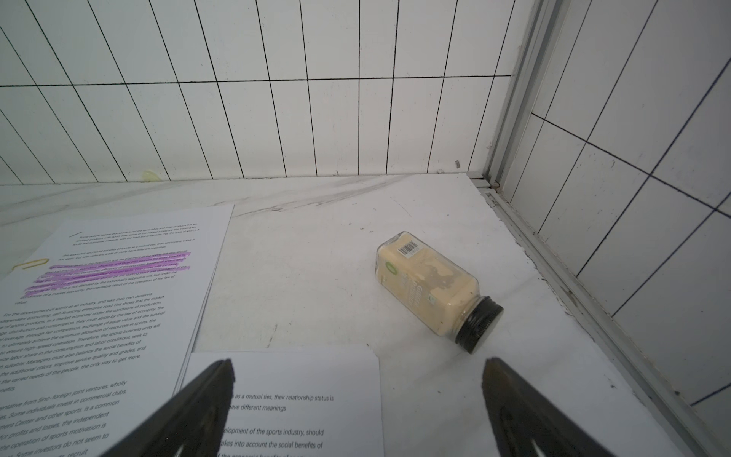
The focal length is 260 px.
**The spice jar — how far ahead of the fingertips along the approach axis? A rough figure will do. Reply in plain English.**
I'd say 10 cm.

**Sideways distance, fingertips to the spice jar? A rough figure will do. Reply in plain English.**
Just about 6 cm to the right.

